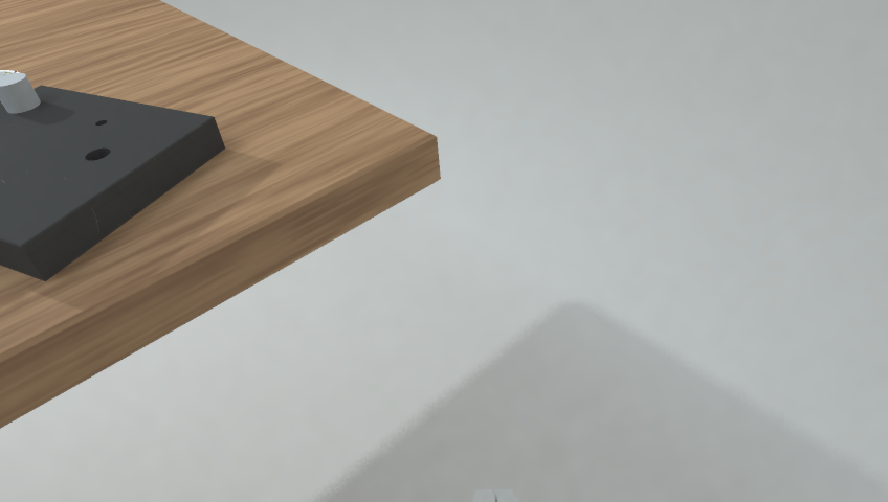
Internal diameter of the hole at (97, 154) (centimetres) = 1 centimetre
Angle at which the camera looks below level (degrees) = 40 degrees
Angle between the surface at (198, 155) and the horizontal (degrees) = 90 degrees
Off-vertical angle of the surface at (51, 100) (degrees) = 90 degrees
